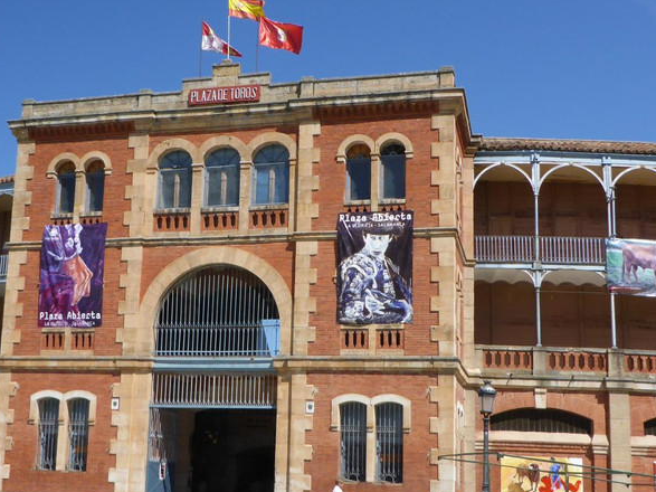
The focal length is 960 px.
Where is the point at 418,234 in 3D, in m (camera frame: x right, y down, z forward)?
(2.40, -0.31, 26.11)

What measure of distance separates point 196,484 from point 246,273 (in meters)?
7.61

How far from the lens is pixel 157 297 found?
1079 inches

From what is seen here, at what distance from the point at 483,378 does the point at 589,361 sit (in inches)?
126

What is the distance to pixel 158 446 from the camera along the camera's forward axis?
27.3m

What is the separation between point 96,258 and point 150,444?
18.5 feet

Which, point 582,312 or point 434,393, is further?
point 582,312

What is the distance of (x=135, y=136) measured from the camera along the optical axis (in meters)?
28.5

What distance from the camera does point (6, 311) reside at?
93.5 ft

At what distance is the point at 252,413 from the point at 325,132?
372 inches

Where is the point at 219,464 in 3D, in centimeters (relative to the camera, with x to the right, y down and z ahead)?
(-349, 703, 3074)

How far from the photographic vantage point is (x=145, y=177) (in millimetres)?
28291

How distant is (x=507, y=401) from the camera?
94.7 feet

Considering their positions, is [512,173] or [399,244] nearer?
[399,244]

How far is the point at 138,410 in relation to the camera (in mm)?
26821

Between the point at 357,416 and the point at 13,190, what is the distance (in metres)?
13.7

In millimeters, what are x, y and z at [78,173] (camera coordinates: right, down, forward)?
(-7566, -2196, 28841)

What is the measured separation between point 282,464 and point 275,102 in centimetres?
1020

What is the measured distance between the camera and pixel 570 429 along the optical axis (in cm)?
2925

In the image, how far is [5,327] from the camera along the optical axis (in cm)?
2853
